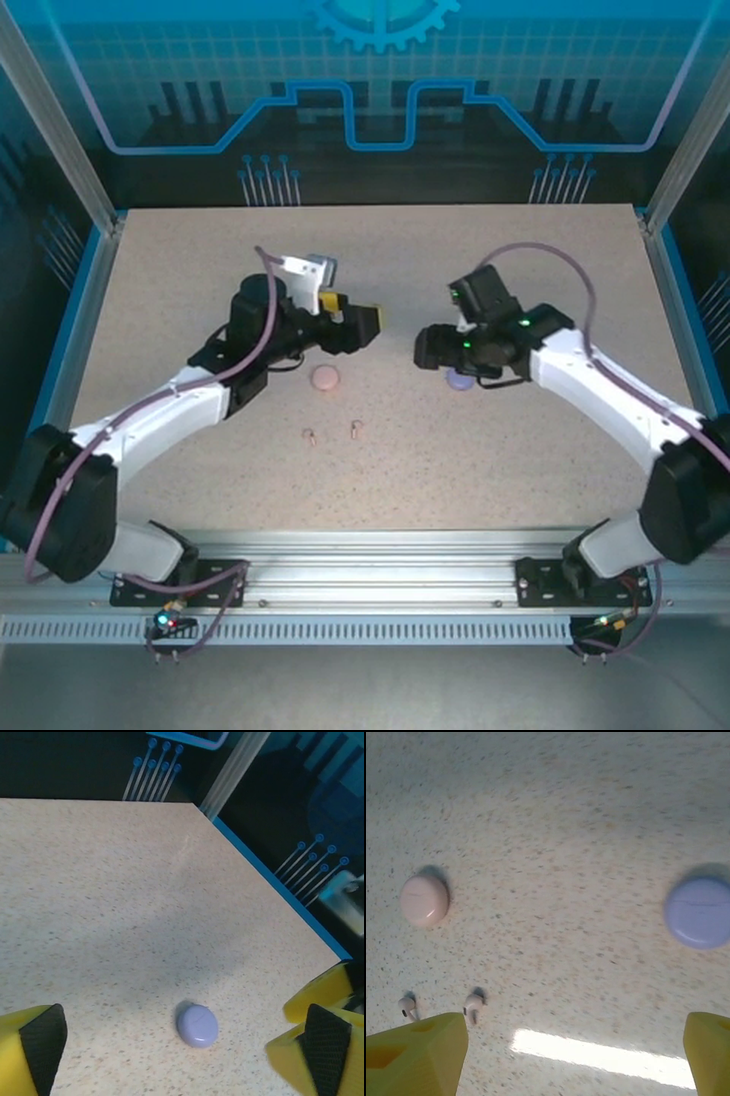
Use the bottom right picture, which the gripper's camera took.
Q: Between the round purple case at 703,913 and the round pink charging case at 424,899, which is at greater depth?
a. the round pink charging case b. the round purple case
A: a
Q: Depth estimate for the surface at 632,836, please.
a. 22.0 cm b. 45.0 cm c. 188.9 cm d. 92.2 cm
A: a
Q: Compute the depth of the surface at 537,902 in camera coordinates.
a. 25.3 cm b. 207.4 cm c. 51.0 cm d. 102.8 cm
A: a
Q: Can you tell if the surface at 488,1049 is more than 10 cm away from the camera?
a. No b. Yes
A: b
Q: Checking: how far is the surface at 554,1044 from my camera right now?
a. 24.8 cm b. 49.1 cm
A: a
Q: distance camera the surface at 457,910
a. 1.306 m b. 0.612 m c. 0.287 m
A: c
